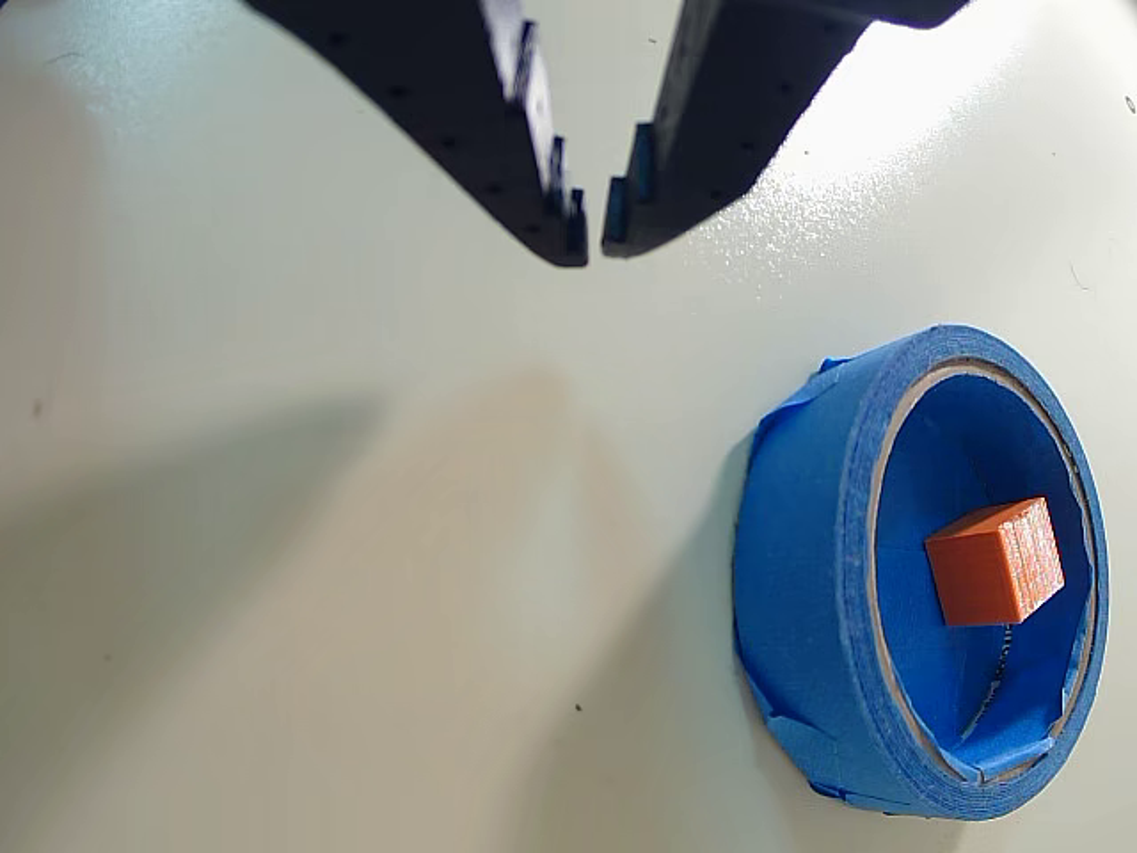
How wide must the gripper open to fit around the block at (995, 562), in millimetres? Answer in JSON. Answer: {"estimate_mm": 15}
